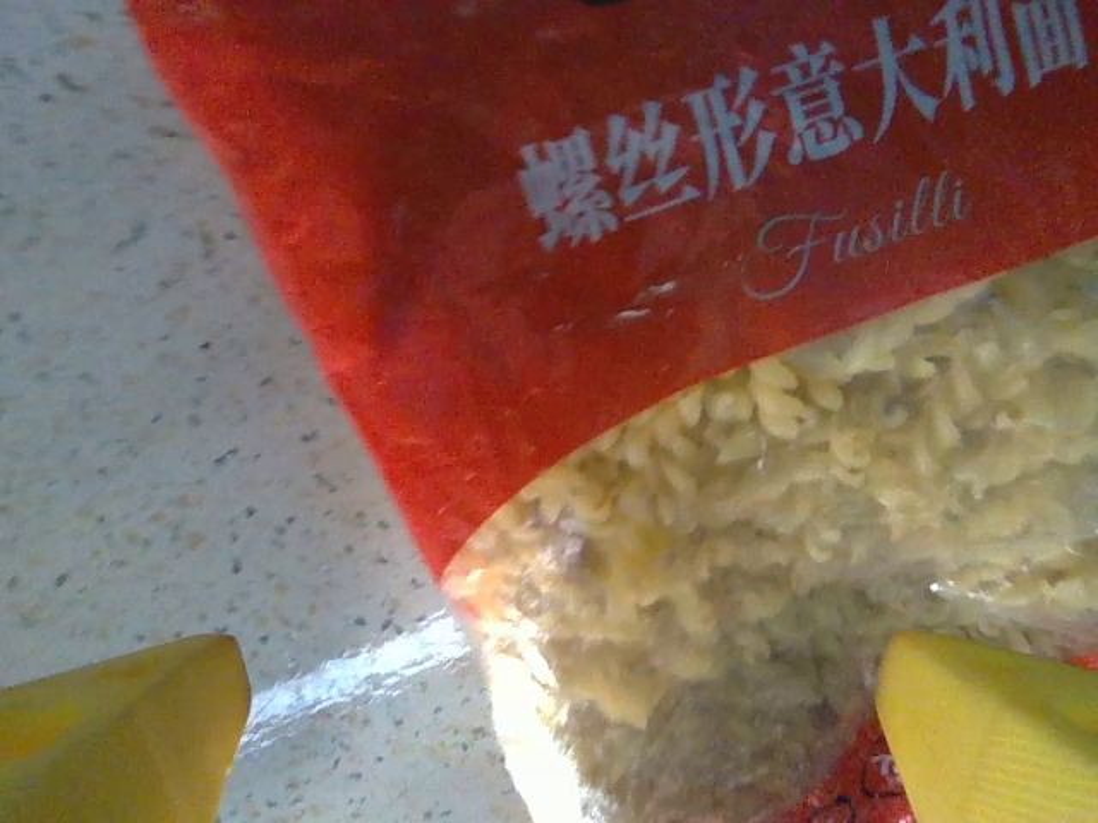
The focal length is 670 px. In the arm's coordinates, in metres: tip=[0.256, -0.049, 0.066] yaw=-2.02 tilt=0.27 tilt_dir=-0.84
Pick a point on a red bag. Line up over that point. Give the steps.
Red bag: pixel (603, 258)
Spot straight below the gripper: (548, 600)
Gap right in the image ≈ 0.007 m
Gap up in the image ≈ 0.055 m
Image right, in the arm's axes = (cos(yaw), sin(yaw)) = (cos(-2.02), sin(-2.02)) = (-0.434, -0.901)
Image up, in the arm's axes = (-sin(yaw), cos(yaw)) = (0.901, -0.434)
Move = gap right × image right + gap up × image up = 0.007 × (-0.434, -0.901) + 0.055 × (0.901, -0.434) = (0.047, -0.030) m
Goal = tip + move = (0.256, -0.049) + (0.047, -0.030) = (0.303, -0.079) m
Distance to move = √(0.047² + (-0.030)²) = 0.056 m
Lined up already (within 0.02 m)? 0.056 ≥ 0.02, so no
